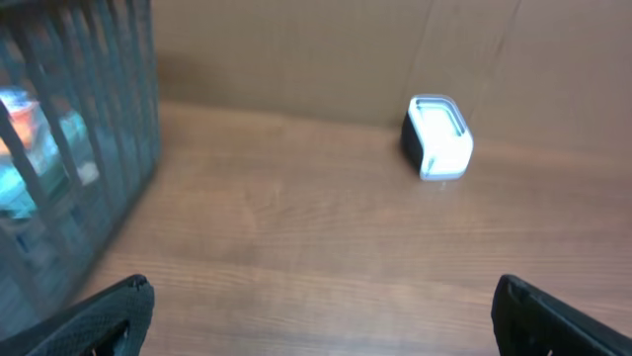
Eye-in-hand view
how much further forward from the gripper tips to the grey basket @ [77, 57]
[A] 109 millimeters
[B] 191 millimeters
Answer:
[B]
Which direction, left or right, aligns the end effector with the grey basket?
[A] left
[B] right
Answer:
[A]
